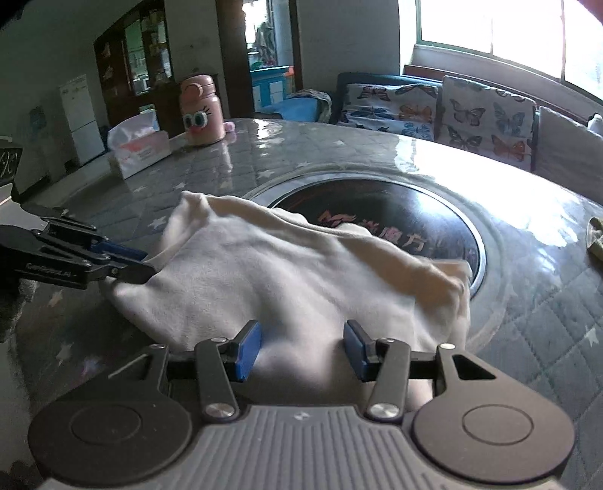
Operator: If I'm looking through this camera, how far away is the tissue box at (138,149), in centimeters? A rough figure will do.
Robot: 45
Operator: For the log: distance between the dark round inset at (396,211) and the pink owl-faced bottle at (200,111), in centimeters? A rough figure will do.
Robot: 44
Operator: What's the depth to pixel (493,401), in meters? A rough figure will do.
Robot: 0.05
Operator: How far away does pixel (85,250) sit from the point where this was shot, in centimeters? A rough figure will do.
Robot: 16
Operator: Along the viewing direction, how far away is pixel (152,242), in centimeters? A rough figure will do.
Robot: 28
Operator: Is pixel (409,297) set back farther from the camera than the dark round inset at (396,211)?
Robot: No
